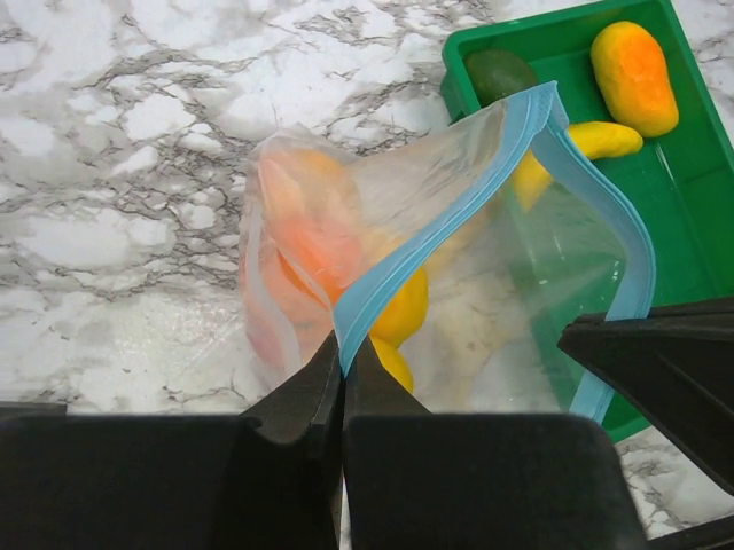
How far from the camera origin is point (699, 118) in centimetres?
43.2

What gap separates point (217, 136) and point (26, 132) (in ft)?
0.503

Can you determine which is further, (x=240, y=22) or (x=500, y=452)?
(x=240, y=22)

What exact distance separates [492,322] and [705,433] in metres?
0.261

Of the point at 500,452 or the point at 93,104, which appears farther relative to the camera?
the point at 93,104

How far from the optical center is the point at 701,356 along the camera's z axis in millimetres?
155

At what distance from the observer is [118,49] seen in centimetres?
39.4

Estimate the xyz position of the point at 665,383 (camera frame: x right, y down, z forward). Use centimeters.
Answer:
(11.1, 3.9, 16.7)

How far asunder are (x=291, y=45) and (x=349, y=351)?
0.397 m

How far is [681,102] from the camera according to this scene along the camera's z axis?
44.2 cm

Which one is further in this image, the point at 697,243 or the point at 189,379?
the point at 697,243

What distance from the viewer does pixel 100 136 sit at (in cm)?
38.1

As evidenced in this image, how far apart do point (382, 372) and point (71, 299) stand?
355 millimetres

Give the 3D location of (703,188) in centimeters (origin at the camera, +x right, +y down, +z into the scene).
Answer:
(33.5, -9.3, 44.8)

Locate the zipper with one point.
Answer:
(463, 199)

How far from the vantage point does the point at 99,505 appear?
0.029m

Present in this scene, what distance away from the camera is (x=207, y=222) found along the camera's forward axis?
1.272ft

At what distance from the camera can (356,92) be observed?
1.407ft
